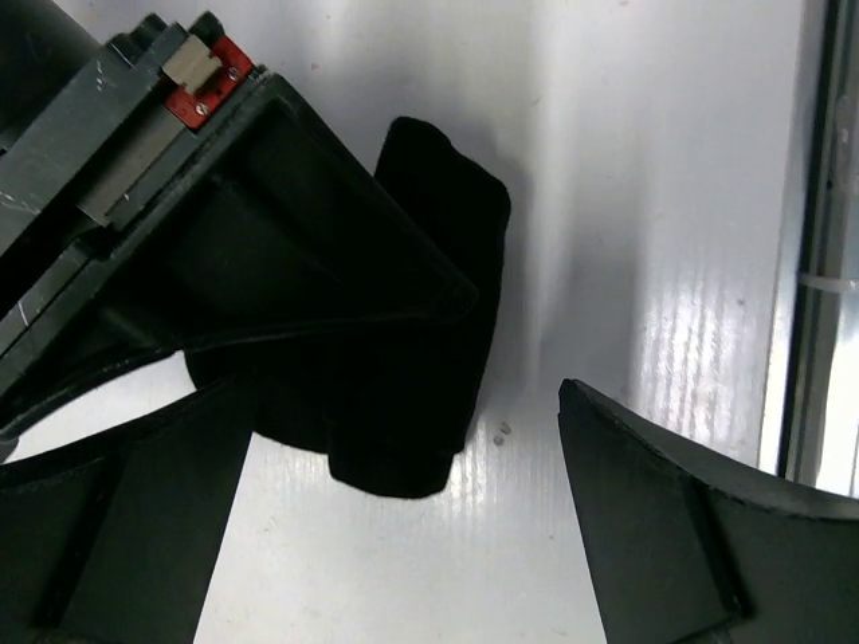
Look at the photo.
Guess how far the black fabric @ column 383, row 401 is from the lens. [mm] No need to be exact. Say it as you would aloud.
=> one hundred eighty-one millimetres
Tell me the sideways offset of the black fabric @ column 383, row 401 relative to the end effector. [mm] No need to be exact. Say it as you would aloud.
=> left by nine millimetres
